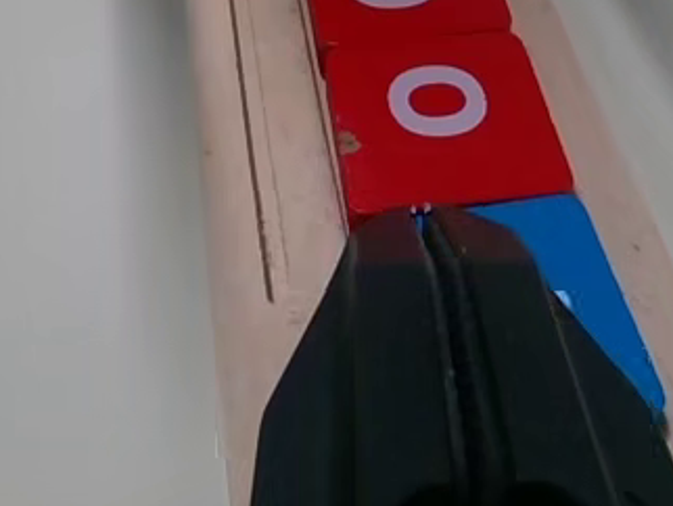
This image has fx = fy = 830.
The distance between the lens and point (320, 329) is 7.5 cm.
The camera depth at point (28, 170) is 13.5 cm.
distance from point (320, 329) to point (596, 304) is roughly 3.9 cm
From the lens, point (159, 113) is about 14.2 cm away.
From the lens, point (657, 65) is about 14.6 cm away.
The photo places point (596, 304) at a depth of 9.8 cm.
